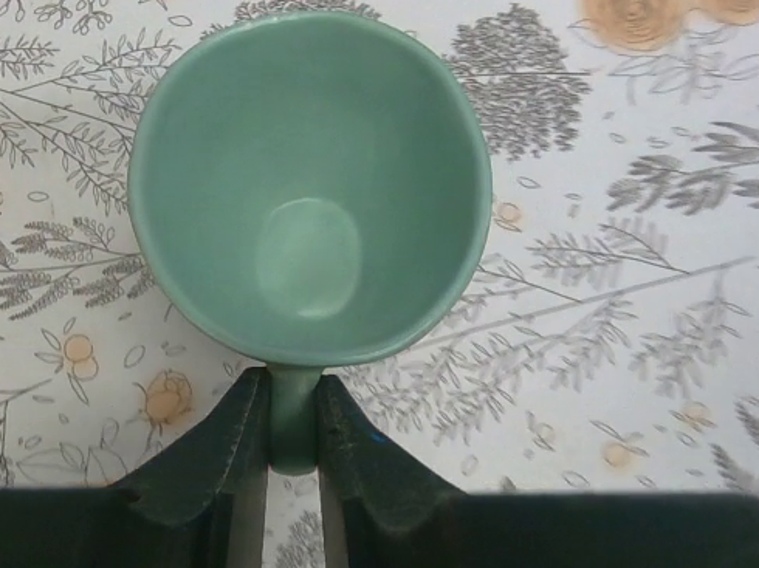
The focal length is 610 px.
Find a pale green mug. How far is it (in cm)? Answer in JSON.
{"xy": [312, 184], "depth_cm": 19.1}
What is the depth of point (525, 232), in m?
0.229
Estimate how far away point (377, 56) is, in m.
0.160
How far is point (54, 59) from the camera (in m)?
0.240
